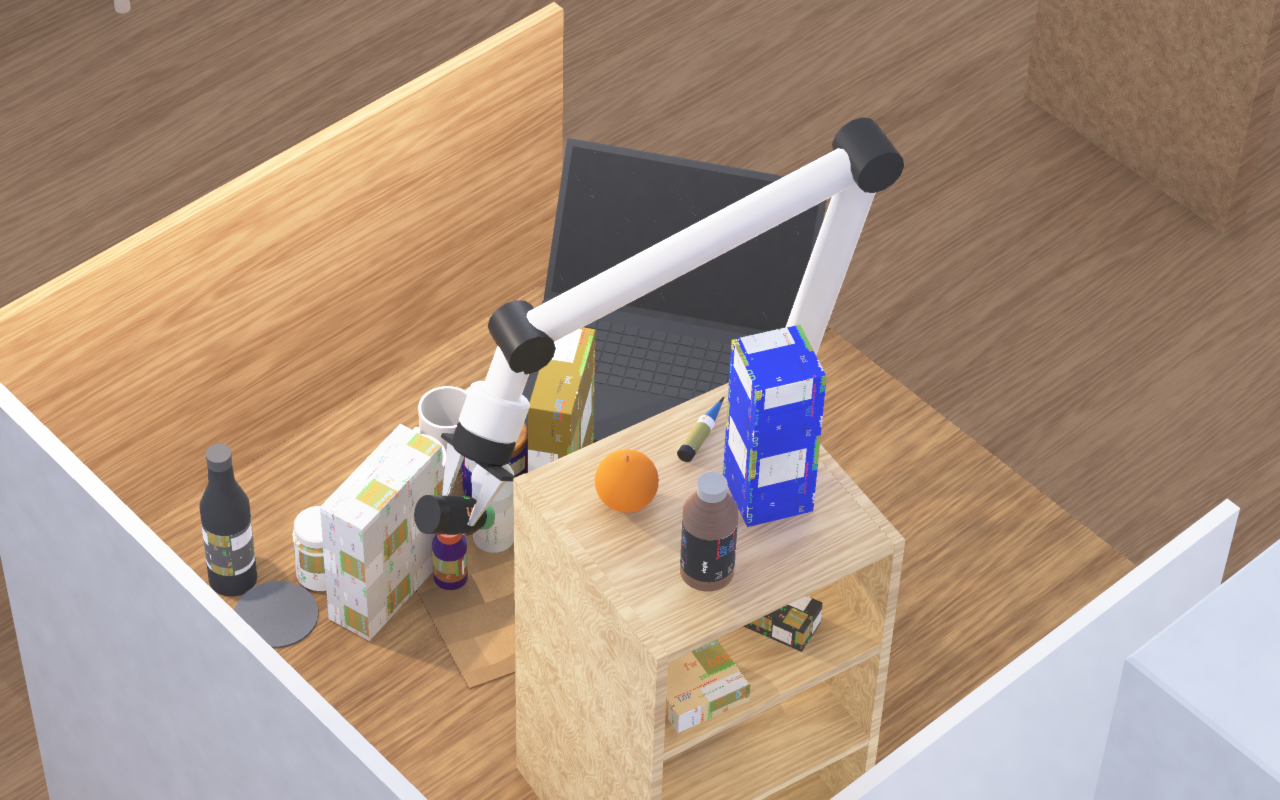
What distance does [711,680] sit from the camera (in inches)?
126.61

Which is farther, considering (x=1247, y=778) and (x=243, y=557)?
(x=243, y=557)

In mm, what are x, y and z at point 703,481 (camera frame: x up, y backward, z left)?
(-81, -3041, -63)

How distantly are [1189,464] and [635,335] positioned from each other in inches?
46.62

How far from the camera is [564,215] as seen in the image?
408.0cm

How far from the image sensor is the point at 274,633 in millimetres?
3717

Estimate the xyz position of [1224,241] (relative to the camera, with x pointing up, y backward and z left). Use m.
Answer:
(0.269, -5.184, -0.991)

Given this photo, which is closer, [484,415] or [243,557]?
[484,415]

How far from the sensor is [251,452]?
4.33 metres

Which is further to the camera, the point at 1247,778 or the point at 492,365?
the point at 492,365

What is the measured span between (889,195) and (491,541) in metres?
1.65

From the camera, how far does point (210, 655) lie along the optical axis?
3.28 m

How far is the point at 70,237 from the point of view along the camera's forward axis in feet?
16.82

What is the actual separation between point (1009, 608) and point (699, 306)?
0.61 m

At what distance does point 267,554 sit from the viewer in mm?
3807

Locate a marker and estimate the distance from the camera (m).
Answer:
[699, 433], 3.245 m

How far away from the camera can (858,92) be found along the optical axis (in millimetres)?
5421

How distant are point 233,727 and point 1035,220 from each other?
2.27m
